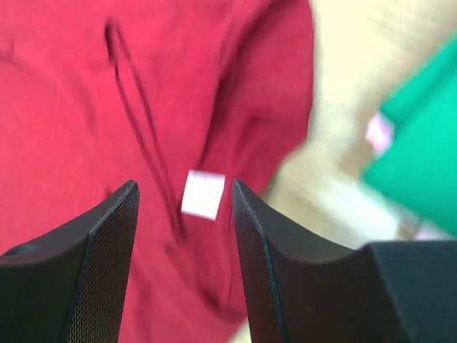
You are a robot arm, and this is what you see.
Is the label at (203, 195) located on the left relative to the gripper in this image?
no
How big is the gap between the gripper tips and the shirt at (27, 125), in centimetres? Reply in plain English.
Right now, the shirt at (27, 125) is 21.6 cm from the gripper tips.
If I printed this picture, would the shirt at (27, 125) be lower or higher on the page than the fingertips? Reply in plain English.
In the picture, the shirt at (27, 125) appears higher than the fingertips.
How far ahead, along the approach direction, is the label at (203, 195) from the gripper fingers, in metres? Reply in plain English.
Along where the gripper points, the separation between its tips and the label at (203, 195) is 0.045 m.
